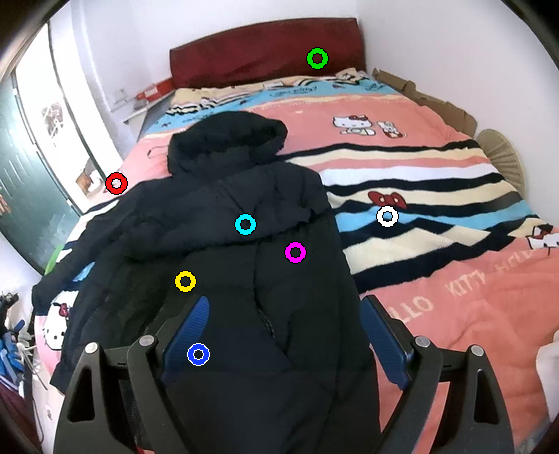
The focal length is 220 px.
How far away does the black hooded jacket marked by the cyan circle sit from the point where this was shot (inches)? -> 13.2 inches
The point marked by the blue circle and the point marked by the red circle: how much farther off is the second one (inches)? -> 18.3 inches
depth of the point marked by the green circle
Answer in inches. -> 45.3 inches
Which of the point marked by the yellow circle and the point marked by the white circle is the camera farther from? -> the point marked by the white circle
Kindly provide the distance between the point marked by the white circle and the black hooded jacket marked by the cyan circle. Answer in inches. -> 9.1 inches
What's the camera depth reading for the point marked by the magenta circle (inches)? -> 11.4 inches
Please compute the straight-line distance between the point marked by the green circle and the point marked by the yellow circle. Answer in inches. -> 66.0 inches
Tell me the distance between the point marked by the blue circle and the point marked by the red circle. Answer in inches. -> 32.2 inches
